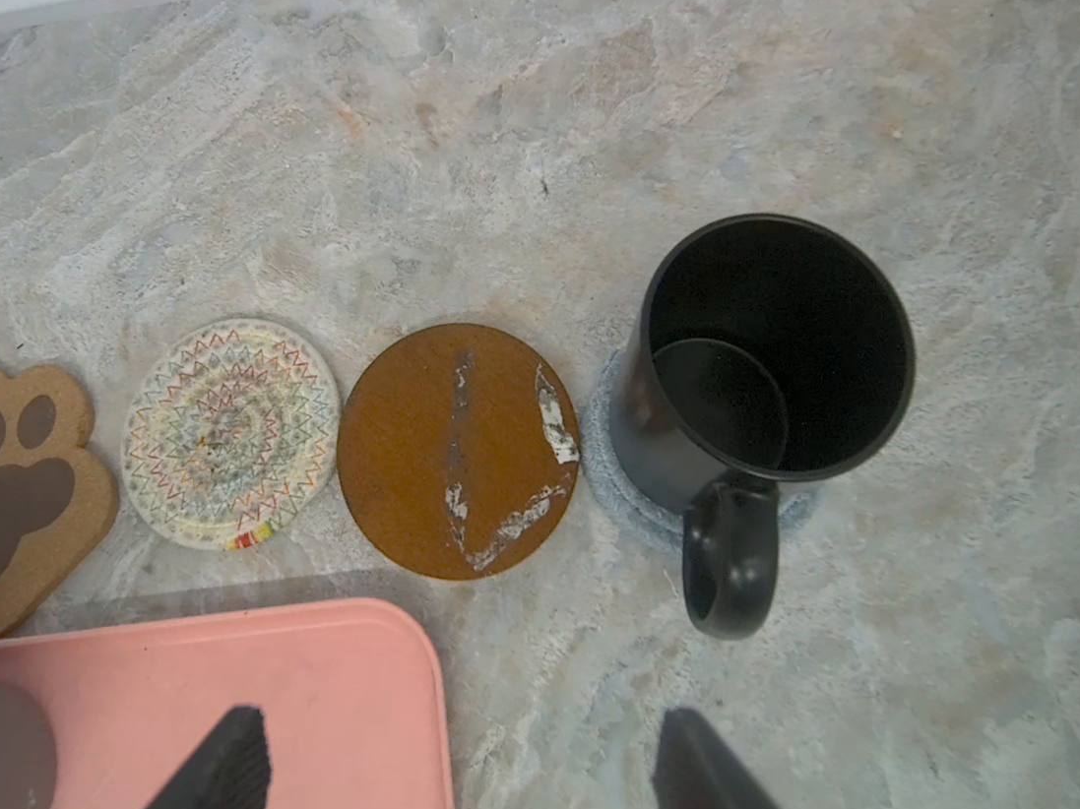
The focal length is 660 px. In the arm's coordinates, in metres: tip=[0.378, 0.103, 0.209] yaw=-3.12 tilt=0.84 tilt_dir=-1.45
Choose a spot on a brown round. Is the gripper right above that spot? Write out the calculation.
Brown round: pixel (454, 471)
Where the gripper would land: (504, 677)
Offset right in the picture ≈ -0.019 m
Offset up in the picture ≈ 0.078 m
Picture right, in the arm's axes = (cos(yaw), sin(yaw)) = (cos(-3.12), sin(-3.12)) = (-1.000, -0.022)
Picture up, in the arm's axes = (-sin(yaw), cos(yaw)) = (0.022, -1.000)
Move = offset right * picture right + offset up * picture up = -0.019 * (-1.000, -0.022) + 0.078 * (0.022, -1.000) = (0.021, -0.078) m
New position = tip + move = (0.378, 0.103) + (0.021, -0.078) = (0.399, 0.025) m
Length of the move = sqrt(0.021^2 + (-0.078)^2) = 0.081 m
Lined up (within 0.02 m)? 0.081 >= 0.02, so no
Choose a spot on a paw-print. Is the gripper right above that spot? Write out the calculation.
Paw-print: pixel (1, 496)
Where the gripper would land: (504, 677)
Offset right in the picture ≈ -0.237 m
Offset up in the picture ≈ 0.076 m
Picture right, in the arm's axes = (cos(yaw), sin(yaw)) = (cos(-3.12), sin(-3.12)) = (-1.000, -0.022)
Picture up, in the arm's axes = (-sin(yaw), cos(yaw)) = (0.022, -1.000)
Move = offset right * picture right + offset up * picture up = -0.237 * (-1.000, -0.022) + 0.076 * (0.022, -1.000) = (0.239, -0.071) m
New position = tip + move = (0.378, 0.103) + (0.239, -0.071) = (0.617, 0.032) m
Length of the move = sqrt(0.239^2 + (-0.071)^2) = 0.249 m
Lined up (within 0.02 m)? 0.249 >= 0.02, so no
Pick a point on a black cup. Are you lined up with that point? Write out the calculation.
Black cup: pixel (769, 369)
Where the gripper would land: (504, 677)
Offset right in the picture ≈ 0.118 m
Offset up in the picture ≈ 0.114 m
Picture right, in the arm's axes = (cos(yaw), sin(yaw)) = (cos(-3.12), sin(-3.12)) = (-1.000, -0.022)
Picture up, in the arm's axes = (-sin(yaw), cos(yaw)) = (0.022, -1.000)
Move = offset right * picture right + offset up * picture up = 0.118 * (-1.000, -0.022) + 0.114 * (0.022, -1.000) = (-0.115, -0.117) m
New position = tip + move = (0.378, 0.103) + (-0.115, -0.117) = (0.263, -0.014) m
Length of the move = sqrt((-0.115)^2 + (-0.117)^2) = 0.164 m
Lined up (within 0.02 m)? 0.164 >= 0.02, so no
